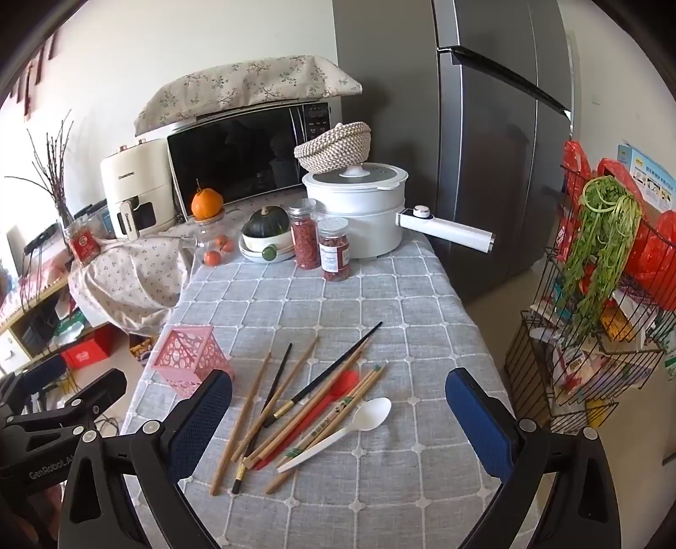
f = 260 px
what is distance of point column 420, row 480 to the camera 22.7 centimeters
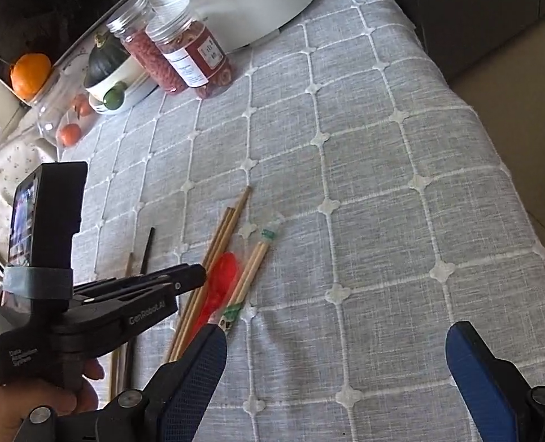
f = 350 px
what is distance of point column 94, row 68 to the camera 45.2 centimeters
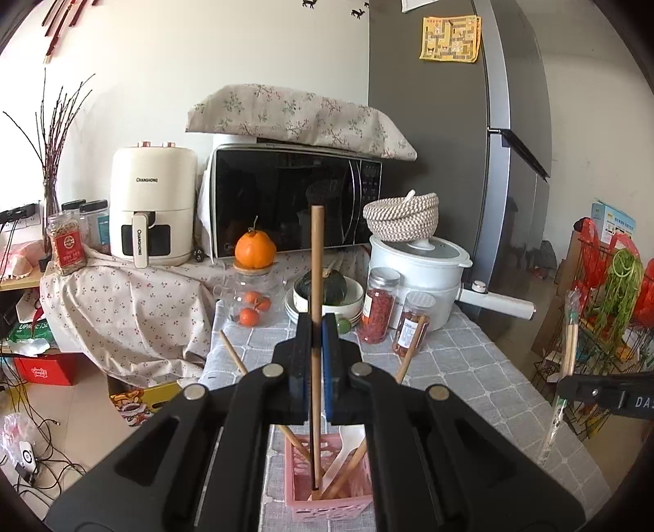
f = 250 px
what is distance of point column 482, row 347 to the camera 44.1 centimeters
